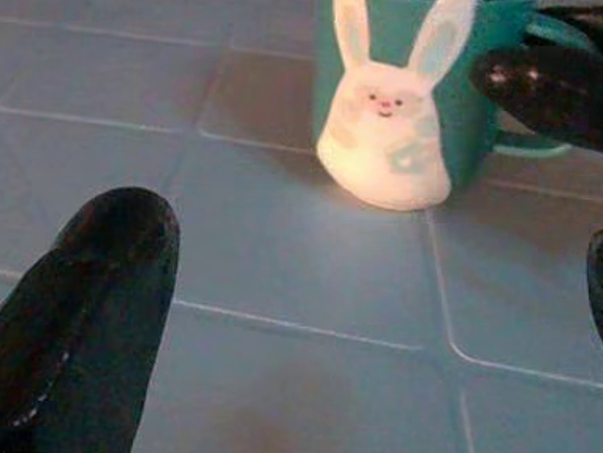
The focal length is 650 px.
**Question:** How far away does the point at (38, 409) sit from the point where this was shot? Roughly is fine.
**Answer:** about 6 cm

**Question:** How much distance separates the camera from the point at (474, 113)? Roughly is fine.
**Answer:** about 23 cm

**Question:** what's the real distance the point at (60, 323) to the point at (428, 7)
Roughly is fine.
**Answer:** about 17 cm

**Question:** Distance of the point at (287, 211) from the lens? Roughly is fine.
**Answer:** about 25 cm

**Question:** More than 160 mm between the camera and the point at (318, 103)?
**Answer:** yes

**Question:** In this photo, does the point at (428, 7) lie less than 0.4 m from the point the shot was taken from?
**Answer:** yes

